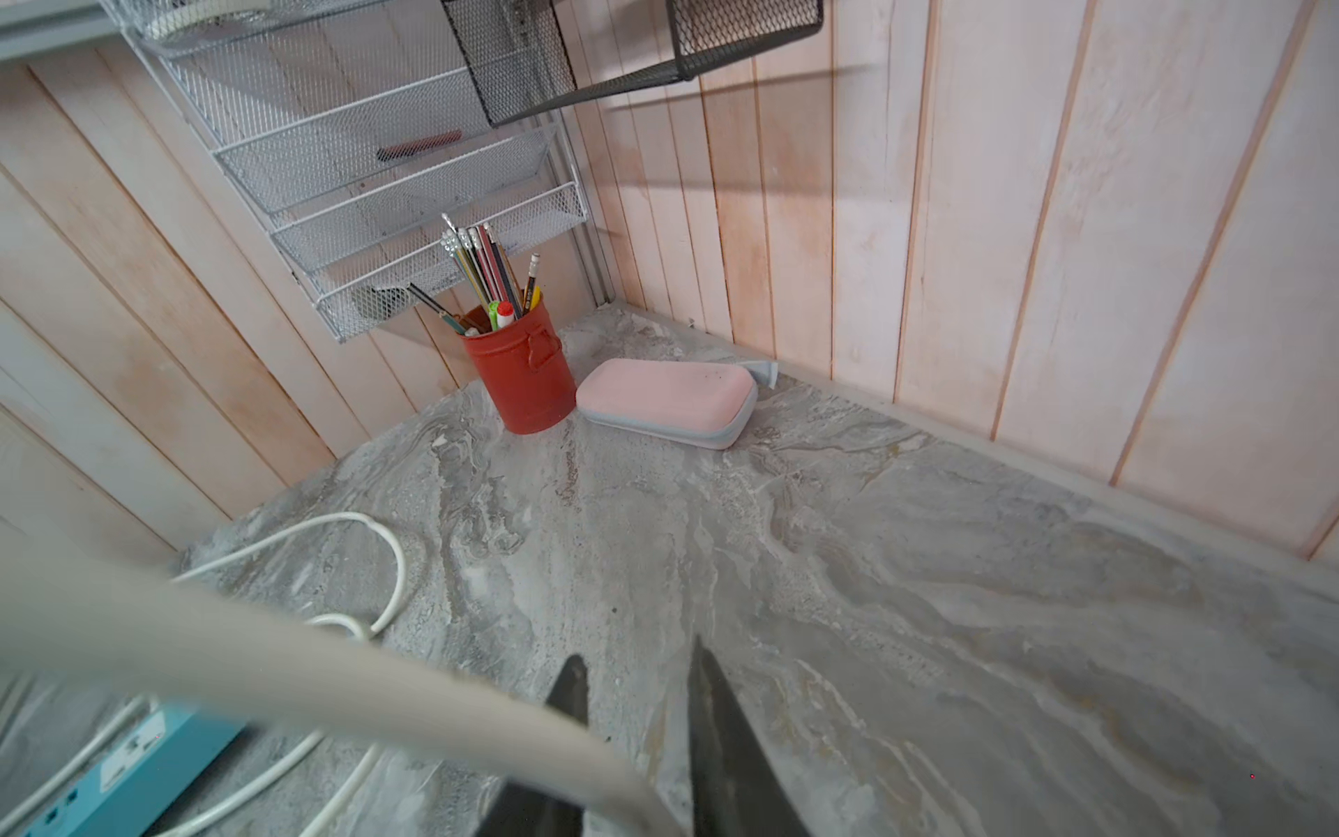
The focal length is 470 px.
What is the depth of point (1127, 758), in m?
0.19
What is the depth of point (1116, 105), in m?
0.23
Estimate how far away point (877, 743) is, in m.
0.22
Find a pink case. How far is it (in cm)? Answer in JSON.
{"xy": [668, 400], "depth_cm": 41.6}
